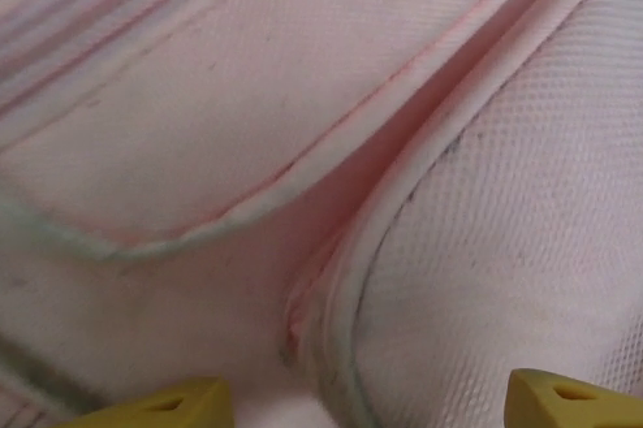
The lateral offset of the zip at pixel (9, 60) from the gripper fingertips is 50 mm left.
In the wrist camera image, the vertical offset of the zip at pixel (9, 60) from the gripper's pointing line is 60 mm up.
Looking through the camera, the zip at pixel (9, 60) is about 69 mm away.
